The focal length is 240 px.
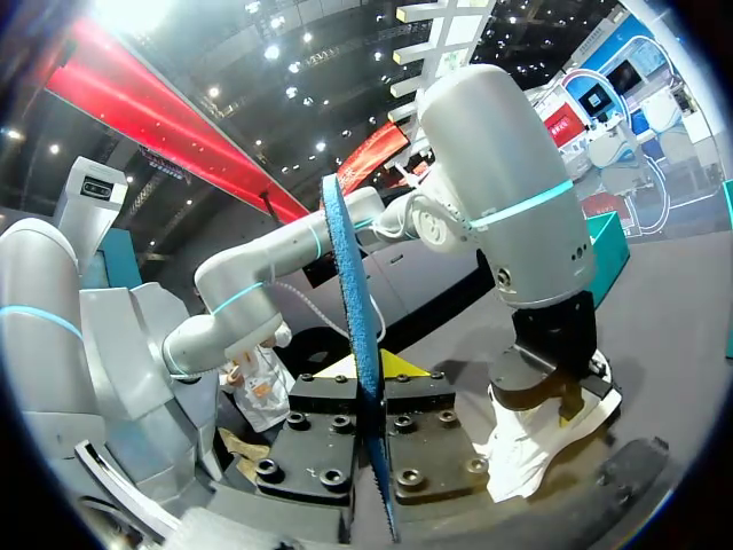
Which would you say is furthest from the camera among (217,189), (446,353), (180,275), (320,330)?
(180,275)

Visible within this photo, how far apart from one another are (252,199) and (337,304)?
4.786m

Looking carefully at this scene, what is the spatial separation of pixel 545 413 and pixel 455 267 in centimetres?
256.2

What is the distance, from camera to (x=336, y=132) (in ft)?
19.605

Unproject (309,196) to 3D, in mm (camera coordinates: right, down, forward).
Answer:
(-1898, -2080, 7092)

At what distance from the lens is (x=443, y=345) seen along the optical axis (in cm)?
81.9

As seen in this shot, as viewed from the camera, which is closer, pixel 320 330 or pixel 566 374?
pixel 566 374

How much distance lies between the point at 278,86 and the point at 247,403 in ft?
19.033

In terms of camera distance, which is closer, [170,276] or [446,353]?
[446,353]

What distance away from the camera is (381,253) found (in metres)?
2.710

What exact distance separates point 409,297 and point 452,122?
2.647m

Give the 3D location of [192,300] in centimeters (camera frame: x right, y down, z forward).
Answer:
(-531.2, 108.1, 575.2)

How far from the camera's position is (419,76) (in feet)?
17.064

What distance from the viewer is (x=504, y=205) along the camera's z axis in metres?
0.142

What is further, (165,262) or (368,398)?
(165,262)

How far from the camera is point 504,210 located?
0.470ft

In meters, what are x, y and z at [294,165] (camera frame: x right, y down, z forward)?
(-2.195, -2.823, 6.312)

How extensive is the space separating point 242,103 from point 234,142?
3.437 feet

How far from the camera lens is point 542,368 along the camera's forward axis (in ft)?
0.498

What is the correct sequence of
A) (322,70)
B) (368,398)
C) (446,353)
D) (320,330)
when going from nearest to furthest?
(368,398)
(446,353)
(320,330)
(322,70)

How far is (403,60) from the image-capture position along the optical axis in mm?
4316

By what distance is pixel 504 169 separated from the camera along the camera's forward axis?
13.3 centimetres

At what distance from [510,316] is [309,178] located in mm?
7102
